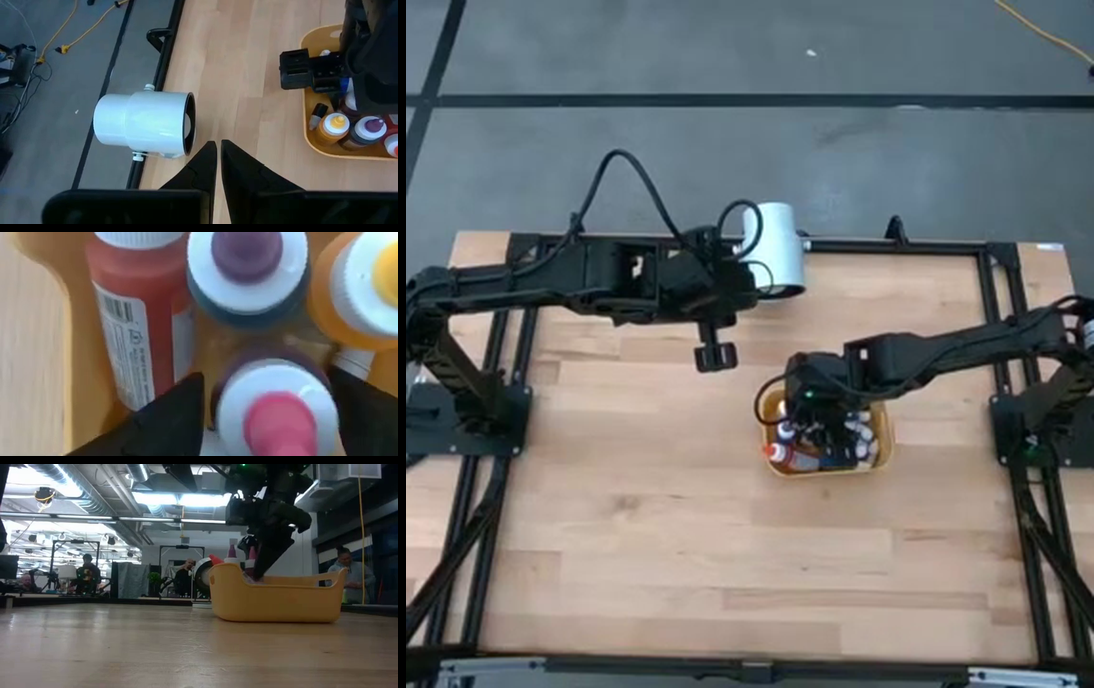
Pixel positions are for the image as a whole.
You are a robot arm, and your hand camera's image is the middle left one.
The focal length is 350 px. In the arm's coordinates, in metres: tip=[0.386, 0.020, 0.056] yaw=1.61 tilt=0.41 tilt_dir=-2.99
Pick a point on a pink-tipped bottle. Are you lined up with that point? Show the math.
Pink-tipped bottle: pixel (277, 417)
Spot straight below the gripper: (265, 396)
Gap right in the picture ≈ 0.001 m
Gap up in the picture ≈ 0.000 m
Picture right, in the arm's axes = (cos(yaw), sin(yaw)) = (cos(1.61), sin(1.61)) = (-0.039, 0.999)
Picture up, in the arm's axes = (-sin(yaw), cos(yaw)) = (-0.999, -0.039)
Move = gap right · picture right + gap up · picture up = 0.001 · (-0.039, 0.999) + 0.000 · (-0.999, -0.039) = (0.000, 0.001) m
New position = tip + move = (0.386, 0.020) + (0.000, 0.001) = (0.386, 0.021) m
Distance to move = √(0.000² + 0.001²) = 0.001 m
Lined up (within 0.02 m)? 0.001 < 0.02, so yes
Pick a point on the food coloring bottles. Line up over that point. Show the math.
Food coloring bottles: pixel (243, 265)
Spot straight below the gripper: (265, 396)
Gap right in the picture ≈ -0.007 m
Gap up in the picture ≈ 0.032 m
Picture right, in the arm's axes = (cos(yaw), sin(yaw)) = (cos(1.61), sin(1.61)) = (-0.039, 0.999)
Picture up, in the arm's axes = (-sin(yaw), cos(yaw)) = (-0.999, -0.039)
Move = gap right · picture right + gap up · picture up = -0.007 · (-0.039, 0.999) + 0.032 · (-0.999, -0.039) = (-0.032, -0.008) m
New position = tip + move = (0.386, 0.020) + (-0.032, -0.008) = (0.354, 0.012) m
Distance to move = √((-0.032)² + (-0.008)²) = 0.033 m
Lined up to begin with (within 0.02 m)? 0.033 ≥ 0.02, so no
